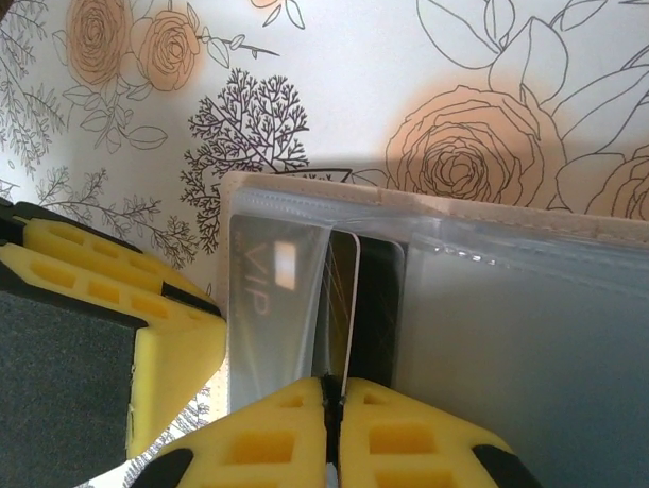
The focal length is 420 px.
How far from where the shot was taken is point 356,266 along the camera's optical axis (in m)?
0.09

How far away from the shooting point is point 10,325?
8.0 centimetres

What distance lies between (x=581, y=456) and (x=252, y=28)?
13.2 centimetres

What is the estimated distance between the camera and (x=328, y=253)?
101mm

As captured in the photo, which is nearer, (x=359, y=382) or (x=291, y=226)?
(x=359, y=382)

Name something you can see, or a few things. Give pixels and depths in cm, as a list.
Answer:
- thin dark card (376, 305): 9.3 cm
- pale card marked VIP (270, 295): 11.6 cm
- card holder (514, 204): 9.3 cm

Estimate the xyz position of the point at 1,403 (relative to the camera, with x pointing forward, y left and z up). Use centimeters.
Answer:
(8.3, 6.5, -3.2)

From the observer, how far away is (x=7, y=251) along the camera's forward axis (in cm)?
9.3

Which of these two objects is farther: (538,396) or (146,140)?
(146,140)

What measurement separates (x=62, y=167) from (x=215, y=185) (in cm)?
8.8

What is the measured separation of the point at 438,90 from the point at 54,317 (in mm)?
98

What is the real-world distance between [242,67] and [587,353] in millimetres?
115

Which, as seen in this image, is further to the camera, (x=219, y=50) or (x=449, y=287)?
(x=219, y=50)

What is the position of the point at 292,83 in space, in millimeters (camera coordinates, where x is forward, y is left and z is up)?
(117, 9, 46)

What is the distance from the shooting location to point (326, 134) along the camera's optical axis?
0.11m

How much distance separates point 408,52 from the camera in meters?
0.10

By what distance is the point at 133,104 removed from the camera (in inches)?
5.90

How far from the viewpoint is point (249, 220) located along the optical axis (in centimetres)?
12.4
